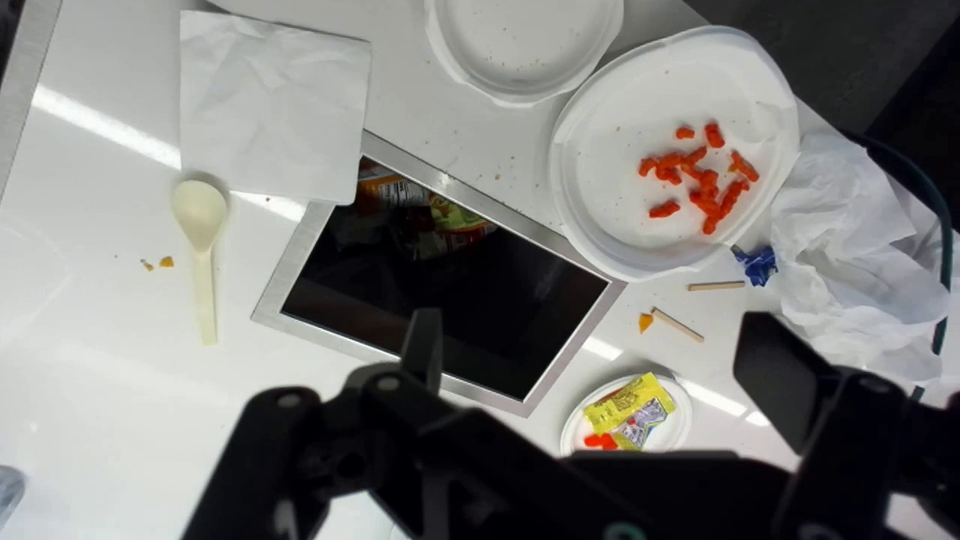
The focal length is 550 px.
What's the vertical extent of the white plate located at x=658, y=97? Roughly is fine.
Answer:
I'd say 3 centimetres.
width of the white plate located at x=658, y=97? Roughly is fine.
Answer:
21 centimetres wide.
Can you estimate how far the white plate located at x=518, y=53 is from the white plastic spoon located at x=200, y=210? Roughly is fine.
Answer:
Best guess: 26 centimetres.
